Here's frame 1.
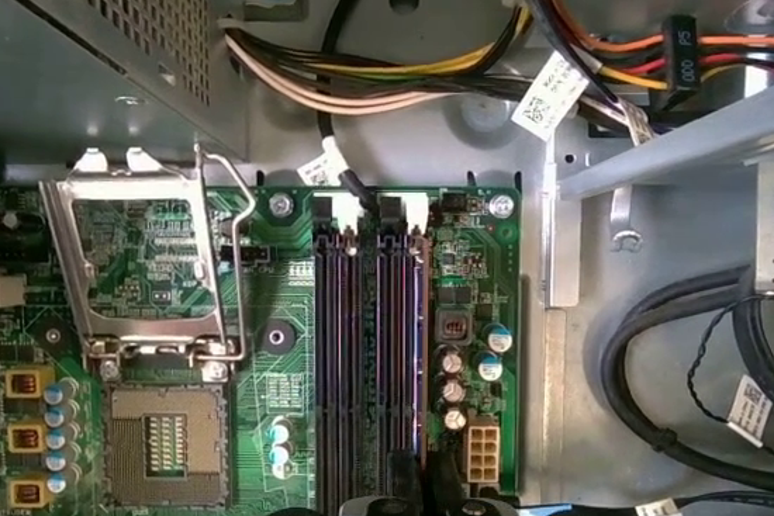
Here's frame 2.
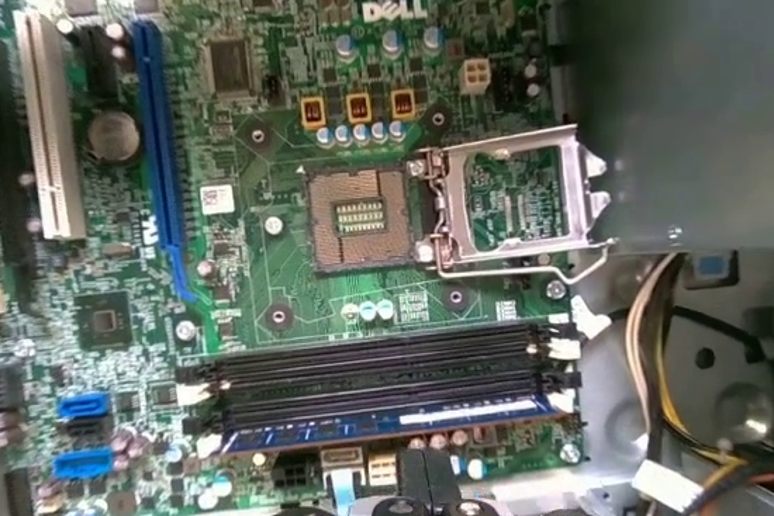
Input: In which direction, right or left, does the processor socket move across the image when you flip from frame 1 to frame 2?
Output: right
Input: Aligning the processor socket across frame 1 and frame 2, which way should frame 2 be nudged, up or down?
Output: down
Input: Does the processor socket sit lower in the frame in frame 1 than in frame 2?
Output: yes
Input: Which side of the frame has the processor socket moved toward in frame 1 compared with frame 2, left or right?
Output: left
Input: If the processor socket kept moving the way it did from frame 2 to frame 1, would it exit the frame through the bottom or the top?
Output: the bottom
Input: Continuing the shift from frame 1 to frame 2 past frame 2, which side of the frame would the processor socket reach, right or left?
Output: right
